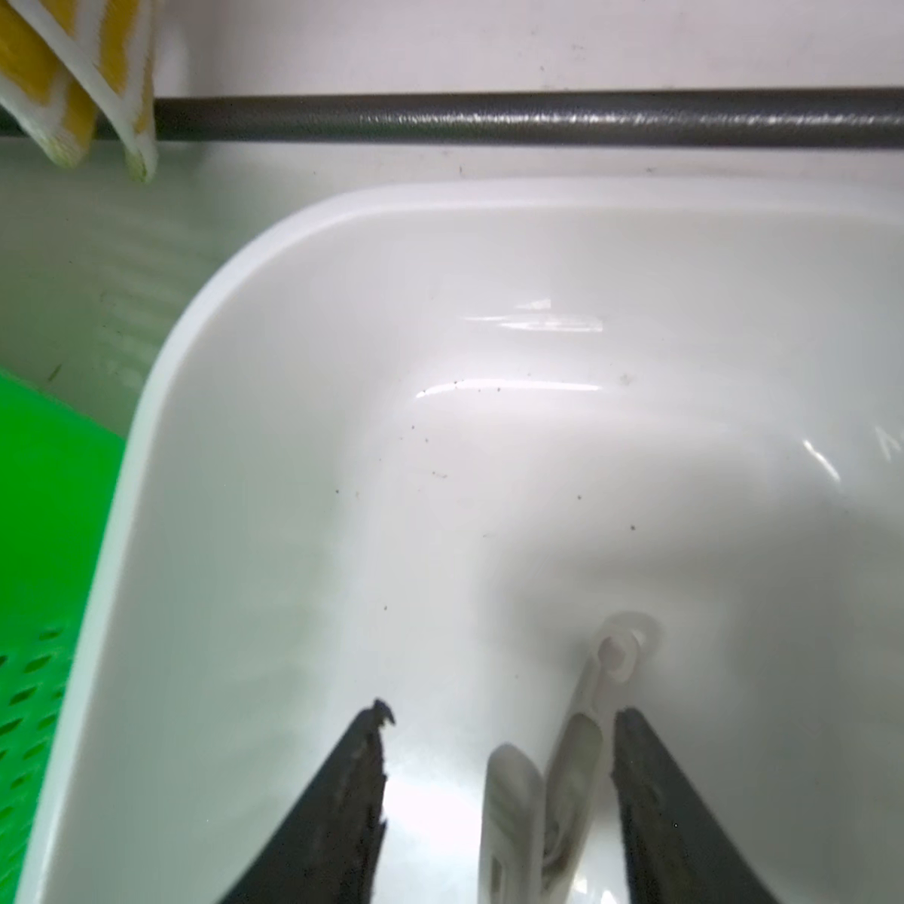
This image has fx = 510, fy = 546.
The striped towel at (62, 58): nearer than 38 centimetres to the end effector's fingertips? yep
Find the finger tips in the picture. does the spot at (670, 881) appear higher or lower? lower
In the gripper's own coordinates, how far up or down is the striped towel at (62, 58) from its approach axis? 11.2 centimetres up
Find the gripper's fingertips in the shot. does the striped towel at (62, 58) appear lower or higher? higher
